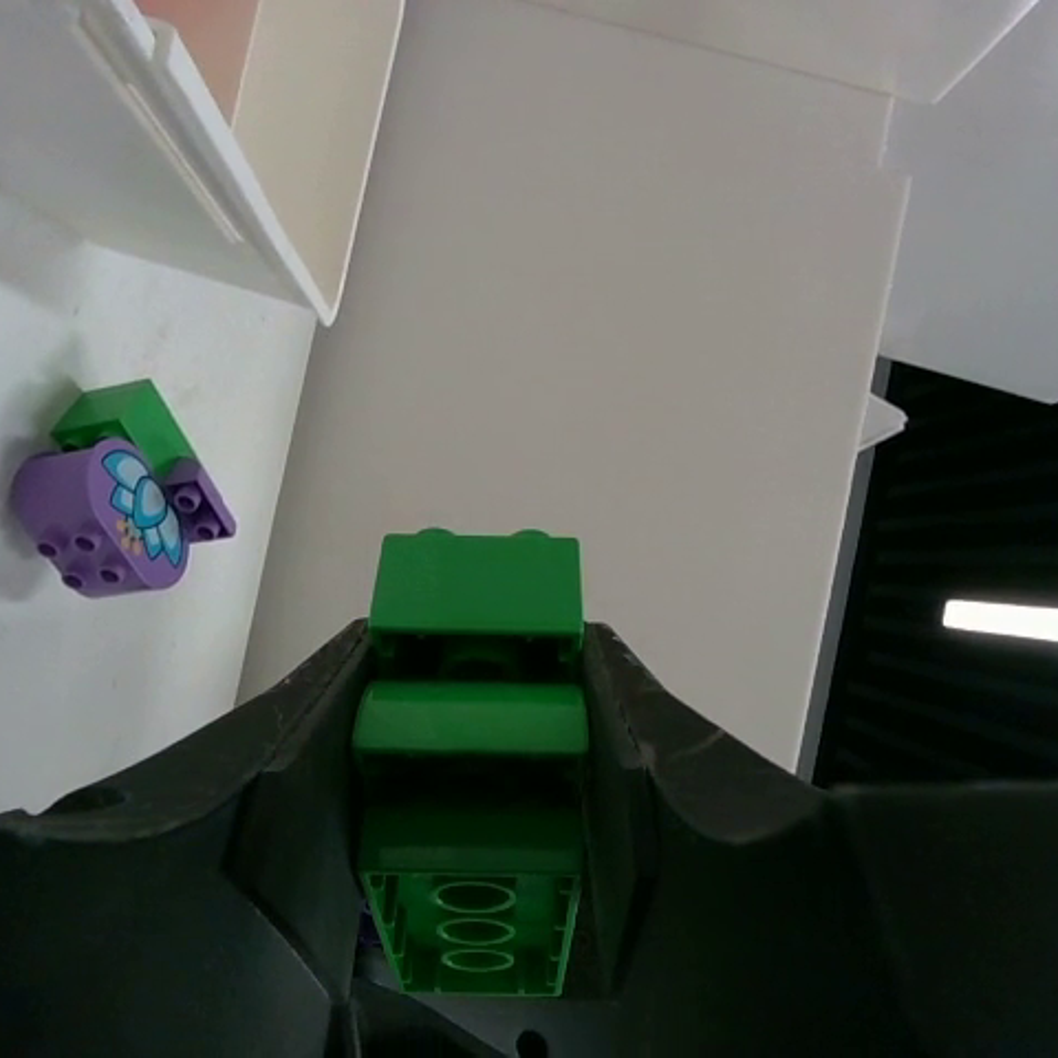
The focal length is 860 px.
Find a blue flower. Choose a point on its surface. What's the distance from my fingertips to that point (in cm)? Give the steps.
Where the fingertips would meet: at (492, 635), depth ≈ 14.9 cm
Blue flower: at (137, 494), depth ≈ 32.0 cm
Forward = object depth - fingertip depth = 32.0 - 14.9 = 17.1 cm
Right of the fingertips ≈ -13.9 cm
Down from the fingertips ≈ -3.4 cm
Total distance = sqrt(forward^2 + right^2 + down^2) = sqrt(17.1^2 + (-13.9)^2 + (-3.4)^2) = 22.3 cm
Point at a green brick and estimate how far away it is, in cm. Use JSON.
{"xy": [406, 717], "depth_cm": 11.8}
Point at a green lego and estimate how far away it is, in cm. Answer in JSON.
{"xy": [133, 413], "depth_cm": 32.4}
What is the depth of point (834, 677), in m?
4.362
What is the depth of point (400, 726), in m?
0.117
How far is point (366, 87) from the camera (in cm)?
33.6
